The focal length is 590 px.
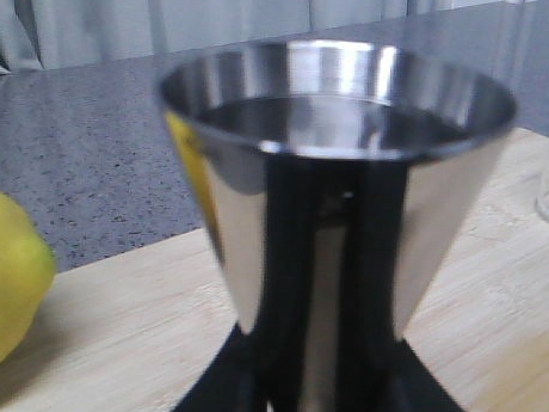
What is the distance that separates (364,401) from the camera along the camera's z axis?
83 millimetres

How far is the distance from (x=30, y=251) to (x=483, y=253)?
6.91 inches

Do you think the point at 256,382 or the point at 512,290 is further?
the point at 512,290

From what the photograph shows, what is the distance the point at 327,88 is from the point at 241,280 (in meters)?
0.04

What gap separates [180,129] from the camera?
67mm

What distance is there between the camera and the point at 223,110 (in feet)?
0.31

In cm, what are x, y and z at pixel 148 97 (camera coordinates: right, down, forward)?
(-9.7, -8.4, 46.4)

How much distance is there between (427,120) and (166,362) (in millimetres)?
134

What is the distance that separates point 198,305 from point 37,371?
55 mm

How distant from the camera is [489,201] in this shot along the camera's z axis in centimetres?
28.7

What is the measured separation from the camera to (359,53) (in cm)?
9.7

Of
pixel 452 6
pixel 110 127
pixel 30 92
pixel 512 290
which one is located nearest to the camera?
pixel 512 290

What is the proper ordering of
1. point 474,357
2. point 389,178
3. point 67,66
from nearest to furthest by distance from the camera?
point 389,178 < point 474,357 < point 67,66

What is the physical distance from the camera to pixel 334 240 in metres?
0.07

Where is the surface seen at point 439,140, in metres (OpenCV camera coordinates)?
(0.025, -0.010, 0.088)

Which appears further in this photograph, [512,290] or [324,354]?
[512,290]

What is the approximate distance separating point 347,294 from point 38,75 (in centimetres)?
49.0

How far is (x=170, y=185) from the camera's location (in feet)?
1.10

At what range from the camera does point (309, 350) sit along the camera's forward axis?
0.08m

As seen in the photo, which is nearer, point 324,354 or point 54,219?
point 324,354

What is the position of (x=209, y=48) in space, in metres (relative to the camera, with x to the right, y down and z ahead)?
(-0.067, -0.162, 0.608)

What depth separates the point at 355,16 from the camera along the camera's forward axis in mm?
695

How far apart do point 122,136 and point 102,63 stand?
16.8cm
